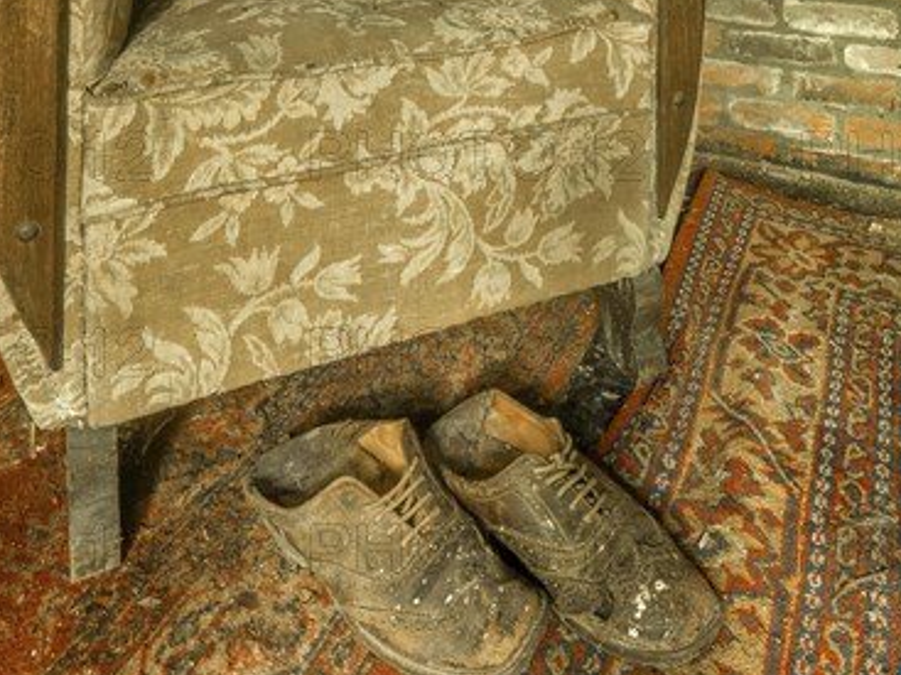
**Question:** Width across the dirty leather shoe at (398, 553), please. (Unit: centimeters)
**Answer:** About 12 centimeters.

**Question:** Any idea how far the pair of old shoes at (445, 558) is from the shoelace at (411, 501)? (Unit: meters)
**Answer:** Roughly 0.05 meters in a straight line.

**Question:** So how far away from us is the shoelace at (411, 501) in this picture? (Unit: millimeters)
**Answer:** It's about 1234 millimeters away.

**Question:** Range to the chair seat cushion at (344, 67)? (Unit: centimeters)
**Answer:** 129 centimeters or so.

